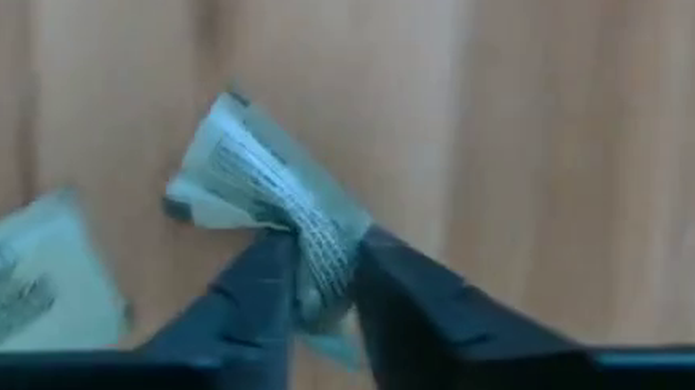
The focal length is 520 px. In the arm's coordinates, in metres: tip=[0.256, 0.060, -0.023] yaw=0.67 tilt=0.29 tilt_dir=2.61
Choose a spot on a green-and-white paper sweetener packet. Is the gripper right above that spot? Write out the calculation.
Green-and-white paper sweetener packet: at (251, 182)
Spot straight below the gripper: (327, 239)
Offset right in the picture ≈ -0.014 m
Offset up in the picture ≈ 0.015 m
Picture right, in the arm's axes = (cos(yaw), sin(yaw)) = (cos(0.67), sin(0.67)) = (0.784, 0.621)
Picture up, in the arm's axes = (-sin(yaw), cos(yaw)) = (-0.621, 0.784)
Move = offset right · picture right + offset up · picture up = -0.014 · (0.784, 0.621) + 0.015 · (-0.621, 0.784) = (-0.020, 0.003) m
New position = tip + move = (0.256, 0.060) + (-0.020, 0.003) = (0.236, 0.063) m
Length of the move = √((-0.020)² + 0.003²) = 0.02022 m
Lined up (within 0.02 m)? 0.02022 ≥ 0.02, so no
